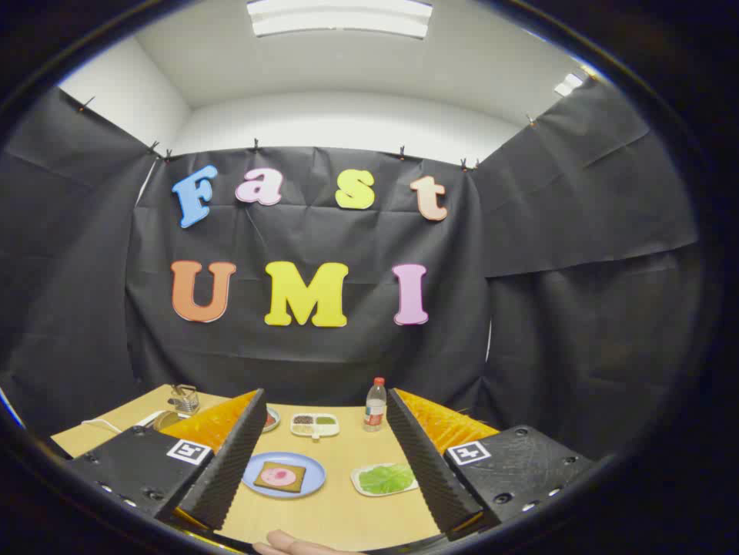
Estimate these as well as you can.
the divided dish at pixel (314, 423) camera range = 26 in.
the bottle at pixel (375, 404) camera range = 26 in.
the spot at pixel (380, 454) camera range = 20 in.
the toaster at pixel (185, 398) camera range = 21 in.
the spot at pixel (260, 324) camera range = 38 in.
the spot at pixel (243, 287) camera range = 38 in.
